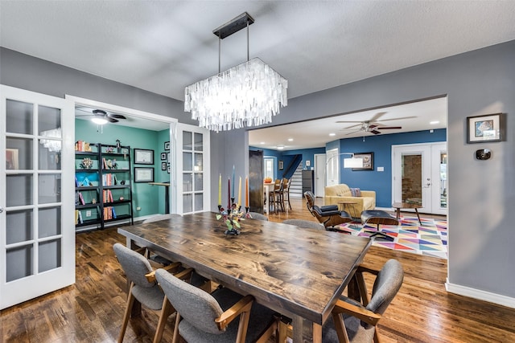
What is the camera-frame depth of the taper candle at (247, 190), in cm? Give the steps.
Opposite edges: (247, 176), (246, 207)
True span across the line of sight ≈ 25.0 cm
Span in the image = √((247 - 246)² + (207 - 176)²) = 31 px
Focal length ≈ 210 px
Distance = focal length · true span / span in the image = 210 · 25.0 / 31 = 169.4 cm
